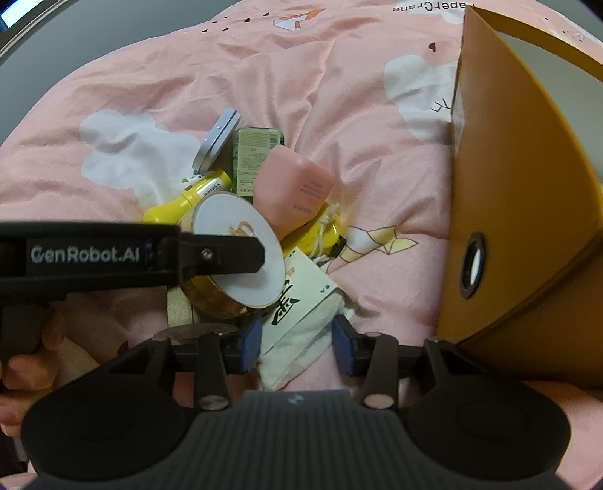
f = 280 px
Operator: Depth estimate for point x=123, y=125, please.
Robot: 0.227 m
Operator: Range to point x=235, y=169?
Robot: 0.224 m
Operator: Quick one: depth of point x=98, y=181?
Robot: 0.203 m
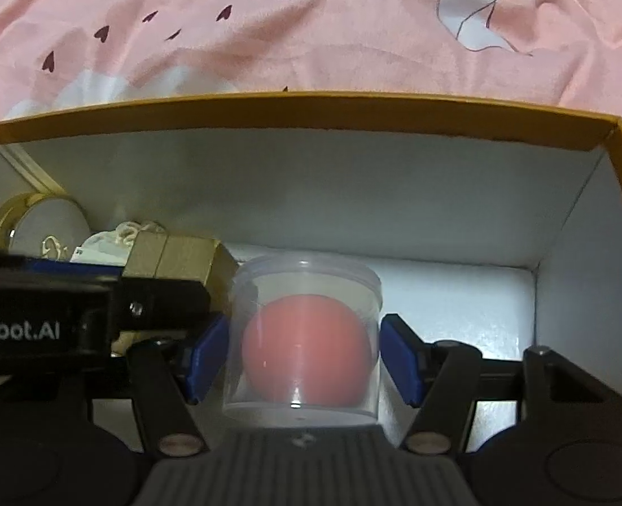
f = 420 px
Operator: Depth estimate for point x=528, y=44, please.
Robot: 0.219 m
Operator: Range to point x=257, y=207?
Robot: 0.196 m
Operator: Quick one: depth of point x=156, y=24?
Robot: 0.259 m
